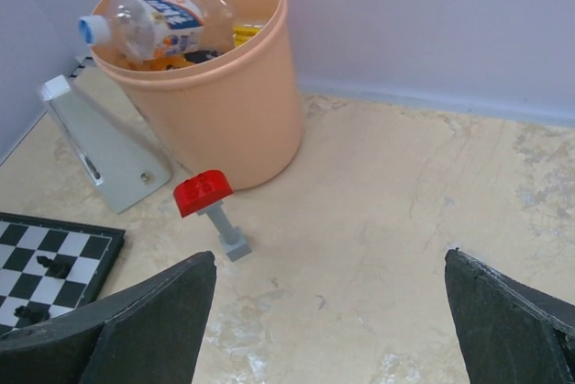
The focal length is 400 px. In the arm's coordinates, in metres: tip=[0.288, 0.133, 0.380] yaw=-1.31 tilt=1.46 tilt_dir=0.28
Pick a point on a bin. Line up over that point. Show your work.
Bin: pixel (219, 107)
Going straight down, the gripper lands: below the image
Gap right in the image ≈ -0.142 m
Gap up in the image ≈ 0.300 m
Image right, in the arm's axes = (cos(yaw), sin(yaw)) = (cos(-1.31), sin(-1.31)) = (0.258, -0.966)
Image up, in the arm's axes = (-sin(yaw), cos(yaw)) = (0.966, 0.258)
Move = gap right * image right + gap up * image up = -0.142 * (0.258, -0.966) + 0.300 * (0.966, 0.258) = (0.253, 0.215) m
Target = tip + move = (0.288, 0.133) + (0.253, 0.215) = (0.541, 0.348) m
Distance to move = sqrt(0.253^2 + 0.215^2) = 0.332 m
Lined up before moving (within 0.02 m)? 0.332 >= 0.02, so no
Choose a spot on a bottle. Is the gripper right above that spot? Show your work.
Bottle: pixel (157, 26)
Going straight down, the gripper lands: below the image
Gap right in the image ≈ -0.207 m
Gap up in the image ≈ 0.370 m
Image right, in the arm's axes = (cos(yaw), sin(yaw)) = (cos(-1.31), sin(-1.31)) = (0.258, -0.966)
Image up, in the arm's axes = (-sin(yaw), cos(yaw)) = (0.966, 0.258)
Move = gap right * image right + gap up * image up = -0.207 * (0.258, -0.966) + 0.370 * (0.966, 0.258) = (0.304, 0.295) m
Target = tip + move = (0.288, 0.133) + (0.304, 0.295) = (0.592, 0.428) m
Distance to move = sqrt(0.304^2 + 0.295^2) = 0.424 m
Lined up (within 0.02 m)? 0.424 >= 0.02, so no
